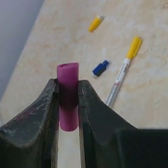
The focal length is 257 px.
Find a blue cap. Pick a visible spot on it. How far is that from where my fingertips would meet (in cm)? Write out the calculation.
Where the fingertips would meet: at (71, 90), depth ~ 14.9 cm
Blue cap: at (100, 67), depth ~ 46.9 cm
Forward = object depth - fingertip depth = 46.9 - 14.9 = 32.0 cm
Right of the fingertips ~ 4.5 cm
Down from the fingertips ~ 0.2 cm
Total distance = sqrt(forward**2 + right**2 + down**2) = sqrt(32.0**2 + 4.5**2 + 0.2**2) = 32.3 cm
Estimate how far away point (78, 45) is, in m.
0.573
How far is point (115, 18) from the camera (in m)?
0.519
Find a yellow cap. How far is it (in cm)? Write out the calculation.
Pixel: (96, 22)
Edges: (89, 32), (101, 16)
Apparent size = sqrt((101 - 89)**2 + (32 - 16)**2) = 20 px
True size ~ 4.2 cm
Distance from the camera = focal length * true size / apparent size = 257 * 4.2 / 20 = 54.0 cm
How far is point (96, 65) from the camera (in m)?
0.498
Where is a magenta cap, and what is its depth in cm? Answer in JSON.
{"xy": [68, 76], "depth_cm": 13.7}
